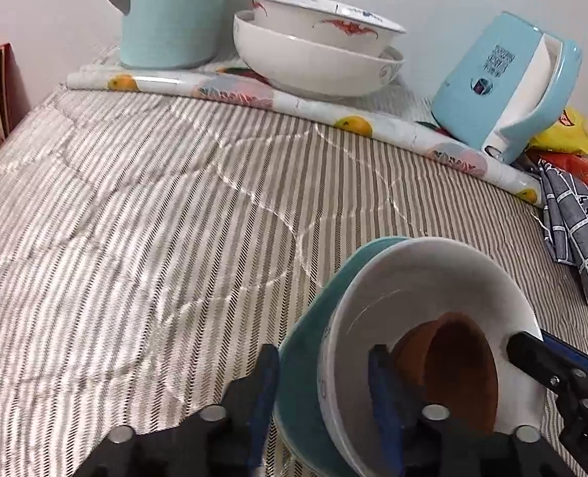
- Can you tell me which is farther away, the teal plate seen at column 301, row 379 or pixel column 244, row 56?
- pixel column 244, row 56
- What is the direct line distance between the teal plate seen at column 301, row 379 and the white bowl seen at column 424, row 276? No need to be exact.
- 0.08 m
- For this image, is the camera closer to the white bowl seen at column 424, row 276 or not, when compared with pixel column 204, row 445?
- no
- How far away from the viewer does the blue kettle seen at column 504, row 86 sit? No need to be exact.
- 0.28 m
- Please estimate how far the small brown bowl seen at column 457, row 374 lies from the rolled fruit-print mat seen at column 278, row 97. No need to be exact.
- 0.27 m
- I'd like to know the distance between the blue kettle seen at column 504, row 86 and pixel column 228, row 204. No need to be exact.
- 0.34 m
